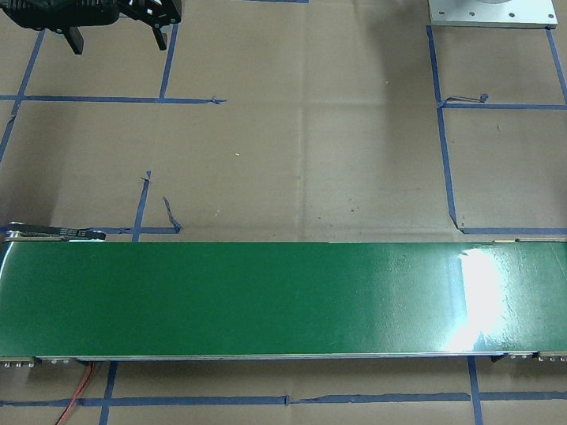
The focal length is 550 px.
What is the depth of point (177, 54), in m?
1.02
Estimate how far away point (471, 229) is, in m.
0.87
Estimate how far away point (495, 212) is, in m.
0.89
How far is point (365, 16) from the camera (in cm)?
108.4
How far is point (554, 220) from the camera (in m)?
0.89
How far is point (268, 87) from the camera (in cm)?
99.0
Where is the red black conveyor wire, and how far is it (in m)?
(89, 366), 0.733 m
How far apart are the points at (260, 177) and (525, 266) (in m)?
0.43
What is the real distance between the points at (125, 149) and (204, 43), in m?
0.25
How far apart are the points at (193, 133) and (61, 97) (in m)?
0.24
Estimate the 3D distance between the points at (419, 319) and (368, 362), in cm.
10.1
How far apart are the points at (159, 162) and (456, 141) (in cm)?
50.0
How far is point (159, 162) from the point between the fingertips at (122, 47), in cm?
31.8
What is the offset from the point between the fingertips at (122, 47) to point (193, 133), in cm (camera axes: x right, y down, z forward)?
-0.6, 8.9, 31.0
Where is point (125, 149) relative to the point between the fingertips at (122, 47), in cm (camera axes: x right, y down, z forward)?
-11.2, 11.7, 28.6
